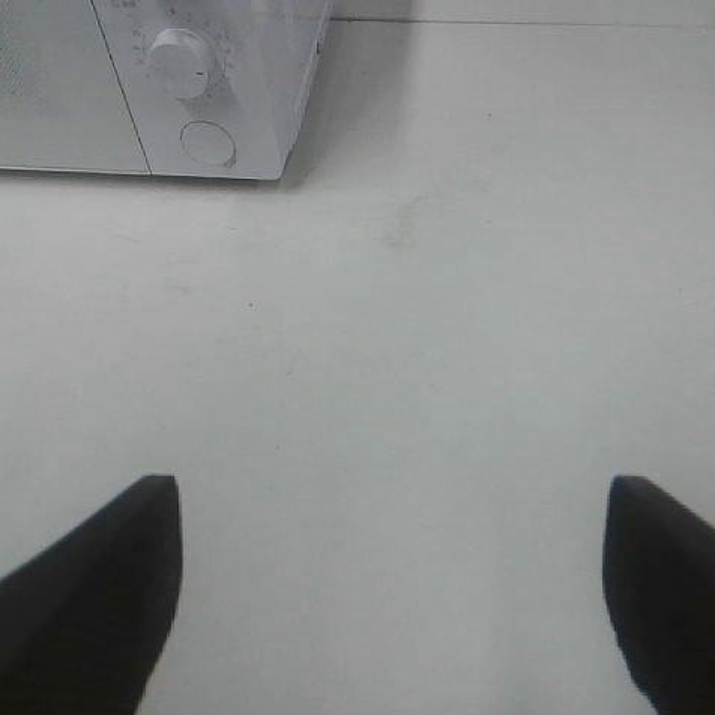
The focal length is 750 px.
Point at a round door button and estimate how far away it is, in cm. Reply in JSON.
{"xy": [206, 141], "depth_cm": 49.5}
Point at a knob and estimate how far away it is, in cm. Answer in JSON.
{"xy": [182, 60], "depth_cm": 43.3}
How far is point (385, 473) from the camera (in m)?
0.389
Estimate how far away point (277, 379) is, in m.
0.429
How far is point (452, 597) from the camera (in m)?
0.348
